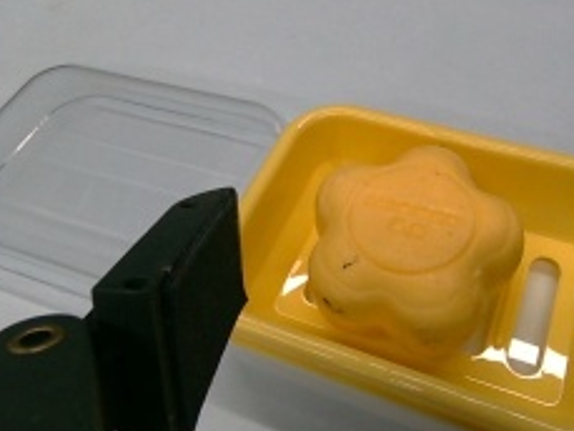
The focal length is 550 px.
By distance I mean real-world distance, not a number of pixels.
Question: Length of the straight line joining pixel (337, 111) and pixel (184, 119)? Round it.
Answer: I get 9 cm.

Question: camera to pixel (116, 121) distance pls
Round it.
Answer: It's 27 cm away.

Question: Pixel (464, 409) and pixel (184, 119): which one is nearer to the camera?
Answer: Pixel (464, 409) is nearer.

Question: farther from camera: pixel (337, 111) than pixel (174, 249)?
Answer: yes

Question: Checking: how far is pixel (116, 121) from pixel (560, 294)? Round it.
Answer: That's roughly 21 cm.

